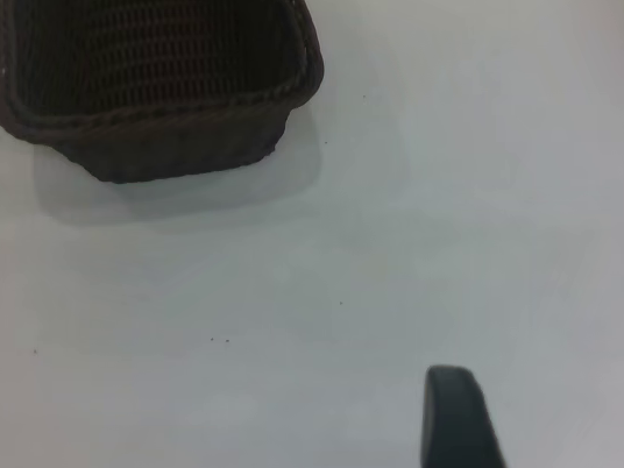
**Question:** Camera-to-point (168, 144) range?
**Answer:** ~44.6 cm

**Question:** How much distance separates the camera from point (235, 135)?
**Answer:** ~45.7 cm

**Question:** Which of these is closer to the viewer: point (548, 43) or point (394, 193)?
**Answer:** point (394, 193)

**Question:** depth of point (461, 139)
**Answer:** ~55.5 cm

**Question:** What depth does the camera see point (240, 253) at?
**Answer:** ~48.8 cm

**Question:** distance camera point (215, 462)
**Answer:** ~41.4 cm

**Question:** For the log: distance between point (215, 462) and point (461, 139)?
**Answer:** ~30.5 cm

